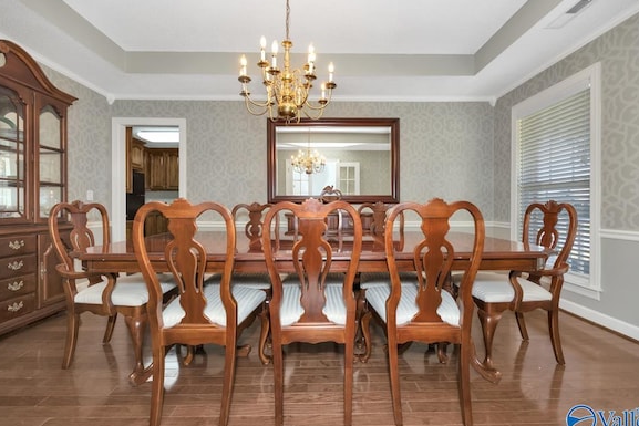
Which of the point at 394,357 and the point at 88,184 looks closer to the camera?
the point at 394,357

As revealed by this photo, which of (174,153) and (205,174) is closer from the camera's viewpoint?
(205,174)

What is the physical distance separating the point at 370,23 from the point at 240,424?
314cm

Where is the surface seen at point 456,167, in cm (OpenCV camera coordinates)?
(179, -59, 433)

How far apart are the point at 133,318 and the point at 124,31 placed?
2.80 metres

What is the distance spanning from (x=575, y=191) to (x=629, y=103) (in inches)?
34.2

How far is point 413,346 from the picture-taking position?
2271mm

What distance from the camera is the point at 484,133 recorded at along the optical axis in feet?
14.2

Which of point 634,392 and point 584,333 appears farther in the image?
point 584,333

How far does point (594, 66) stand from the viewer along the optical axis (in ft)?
8.82

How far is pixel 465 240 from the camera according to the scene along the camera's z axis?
222 centimetres

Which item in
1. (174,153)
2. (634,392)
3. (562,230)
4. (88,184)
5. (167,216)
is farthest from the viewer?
(174,153)

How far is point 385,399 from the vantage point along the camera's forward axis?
5.43 feet

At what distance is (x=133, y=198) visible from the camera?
19.8 ft

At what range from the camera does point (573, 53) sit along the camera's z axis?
2937 mm

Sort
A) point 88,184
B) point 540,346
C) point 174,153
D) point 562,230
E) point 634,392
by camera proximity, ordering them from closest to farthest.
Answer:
point 634,392, point 540,346, point 562,230, point 88,184, point 174,153

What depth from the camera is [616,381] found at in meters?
1.79

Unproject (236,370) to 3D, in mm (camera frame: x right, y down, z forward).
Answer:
(-483, 919, 1983)

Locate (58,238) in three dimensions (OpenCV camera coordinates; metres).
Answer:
(-1.45, 0.14, 1.90)

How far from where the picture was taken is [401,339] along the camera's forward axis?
1501 millimetres

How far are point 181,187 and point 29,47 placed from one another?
190cm

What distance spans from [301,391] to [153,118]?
3858 millimetres

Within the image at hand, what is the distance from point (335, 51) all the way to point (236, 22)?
1.05 m
